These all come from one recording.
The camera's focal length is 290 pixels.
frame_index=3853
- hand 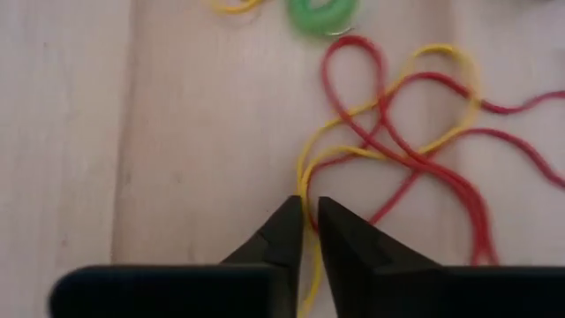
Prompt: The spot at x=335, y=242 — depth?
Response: 0.081 m.

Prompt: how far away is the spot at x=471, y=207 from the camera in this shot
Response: 0.113 m.

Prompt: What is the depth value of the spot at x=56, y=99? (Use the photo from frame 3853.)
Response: 0.115 m.

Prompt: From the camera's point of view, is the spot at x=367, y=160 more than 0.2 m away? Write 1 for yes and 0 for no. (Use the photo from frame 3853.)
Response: 0

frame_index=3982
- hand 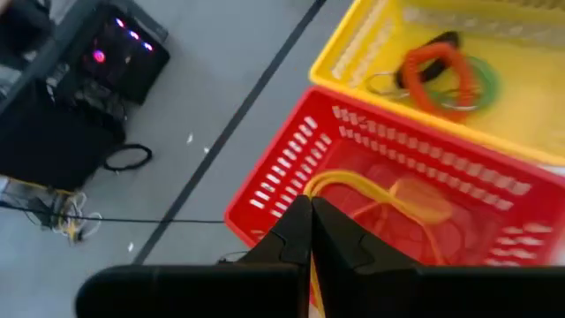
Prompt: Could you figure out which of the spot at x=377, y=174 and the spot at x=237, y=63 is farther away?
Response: The spot at x=237, y=63.

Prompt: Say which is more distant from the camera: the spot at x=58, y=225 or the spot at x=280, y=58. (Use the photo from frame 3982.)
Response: The spot at x=58, y=225.

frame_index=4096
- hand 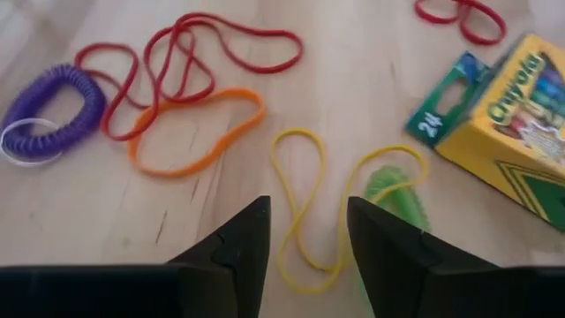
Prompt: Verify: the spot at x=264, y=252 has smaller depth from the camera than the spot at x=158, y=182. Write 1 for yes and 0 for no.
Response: 1

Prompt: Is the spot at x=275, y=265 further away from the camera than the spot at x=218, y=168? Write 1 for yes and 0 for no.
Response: 0

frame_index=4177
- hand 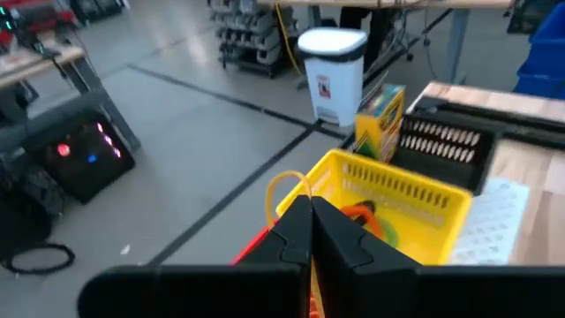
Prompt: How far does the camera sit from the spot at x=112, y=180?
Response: 2.142 m.

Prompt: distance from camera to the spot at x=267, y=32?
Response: 2.625 m.

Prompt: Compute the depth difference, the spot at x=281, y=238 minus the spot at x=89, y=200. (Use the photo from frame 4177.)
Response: -1.957 m.

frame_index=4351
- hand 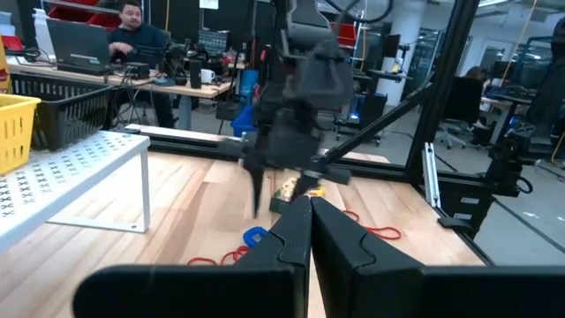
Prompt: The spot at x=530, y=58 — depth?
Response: 3.836 m.

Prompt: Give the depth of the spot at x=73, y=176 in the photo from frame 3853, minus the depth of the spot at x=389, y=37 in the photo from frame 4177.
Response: -2.173 m.

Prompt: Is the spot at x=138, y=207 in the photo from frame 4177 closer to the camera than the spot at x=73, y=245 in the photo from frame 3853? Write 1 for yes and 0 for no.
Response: 0

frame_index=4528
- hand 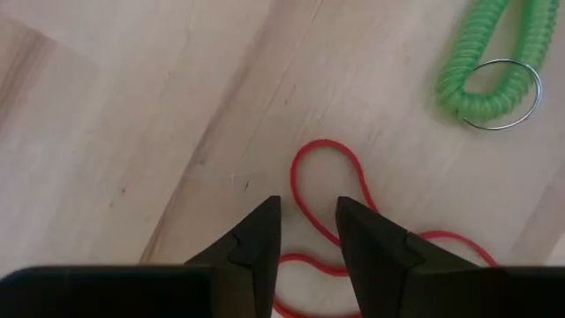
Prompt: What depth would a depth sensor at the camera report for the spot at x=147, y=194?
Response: 0.103 m.

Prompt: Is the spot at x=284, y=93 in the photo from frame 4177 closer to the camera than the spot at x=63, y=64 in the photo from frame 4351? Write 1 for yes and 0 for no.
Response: 0

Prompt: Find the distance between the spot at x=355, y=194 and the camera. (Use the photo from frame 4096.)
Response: 0.132 m.

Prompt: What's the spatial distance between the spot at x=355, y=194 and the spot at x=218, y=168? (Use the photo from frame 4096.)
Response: 0.066 m.

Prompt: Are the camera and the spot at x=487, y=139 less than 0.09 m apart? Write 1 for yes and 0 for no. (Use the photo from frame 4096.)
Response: 0

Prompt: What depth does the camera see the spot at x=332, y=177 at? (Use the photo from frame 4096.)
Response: 0.136 m.

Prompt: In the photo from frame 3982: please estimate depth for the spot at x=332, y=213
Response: 0.087 m.

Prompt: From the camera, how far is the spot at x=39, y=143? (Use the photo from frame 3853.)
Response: 0.113 m.

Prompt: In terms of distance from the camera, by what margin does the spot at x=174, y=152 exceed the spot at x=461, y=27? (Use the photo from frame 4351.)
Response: 0.109 m.

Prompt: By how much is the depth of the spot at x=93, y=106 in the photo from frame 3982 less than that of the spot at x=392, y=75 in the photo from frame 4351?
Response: 1.491 m.

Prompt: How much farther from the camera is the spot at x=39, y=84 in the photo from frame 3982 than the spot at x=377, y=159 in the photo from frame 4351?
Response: 0.909 m.

